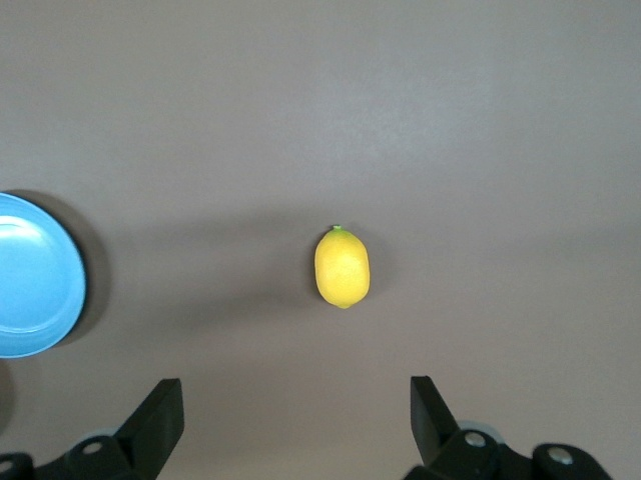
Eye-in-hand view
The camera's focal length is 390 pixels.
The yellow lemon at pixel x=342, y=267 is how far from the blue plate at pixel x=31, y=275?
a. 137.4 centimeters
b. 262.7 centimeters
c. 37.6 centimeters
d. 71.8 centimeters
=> c
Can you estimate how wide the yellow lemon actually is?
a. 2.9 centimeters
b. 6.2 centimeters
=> b
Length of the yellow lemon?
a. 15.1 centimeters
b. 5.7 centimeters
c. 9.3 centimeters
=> c
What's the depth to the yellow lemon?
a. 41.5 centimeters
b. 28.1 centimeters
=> a
